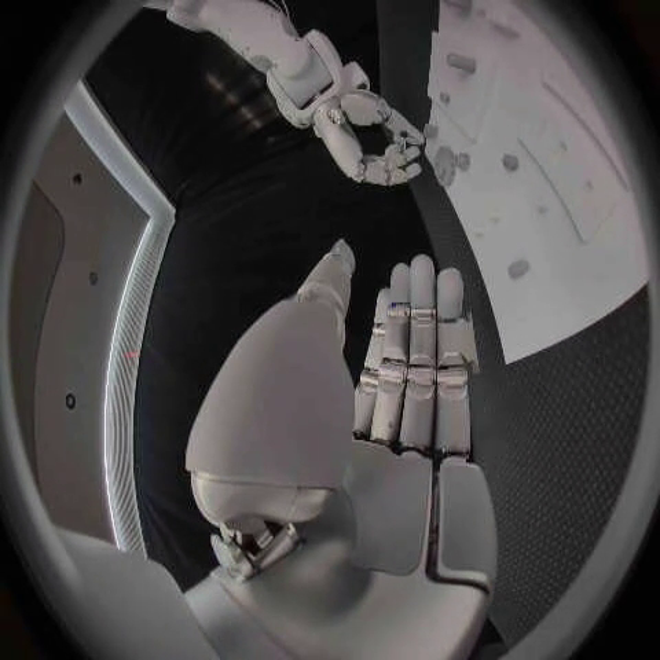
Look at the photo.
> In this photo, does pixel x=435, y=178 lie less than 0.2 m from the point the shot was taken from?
no
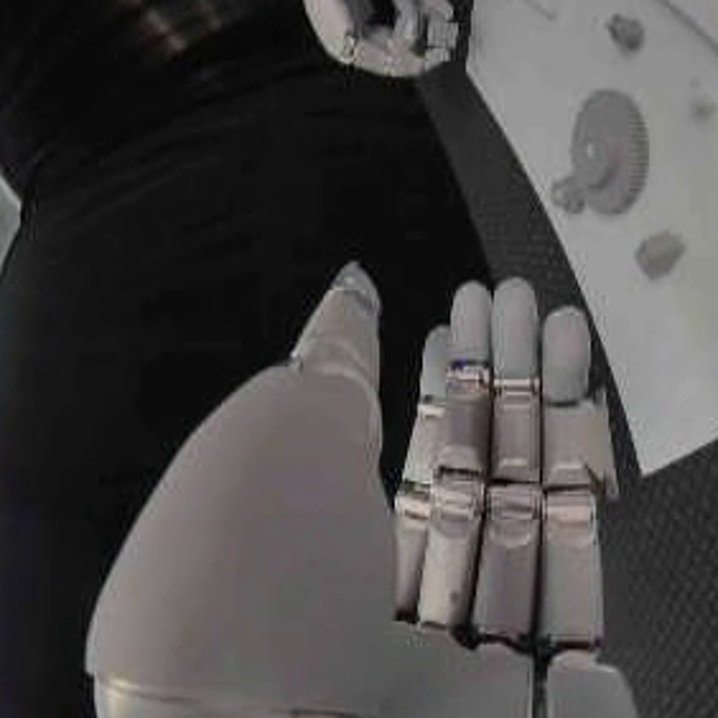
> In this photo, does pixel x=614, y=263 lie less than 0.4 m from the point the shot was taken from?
yes
